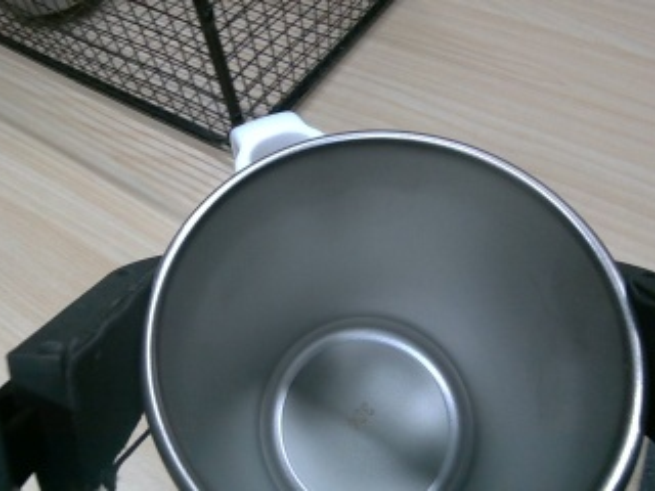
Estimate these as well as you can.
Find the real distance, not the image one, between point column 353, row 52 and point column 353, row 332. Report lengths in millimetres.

approx 249 millimetres

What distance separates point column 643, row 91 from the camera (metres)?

0.277 metres or so.

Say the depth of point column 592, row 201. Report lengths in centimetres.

It's roughly 23.6 centimetres from the lens.

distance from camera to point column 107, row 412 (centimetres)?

I'd estimate 6.6 centimetres.

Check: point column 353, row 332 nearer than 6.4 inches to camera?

yes

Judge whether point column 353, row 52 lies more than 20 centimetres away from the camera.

yes

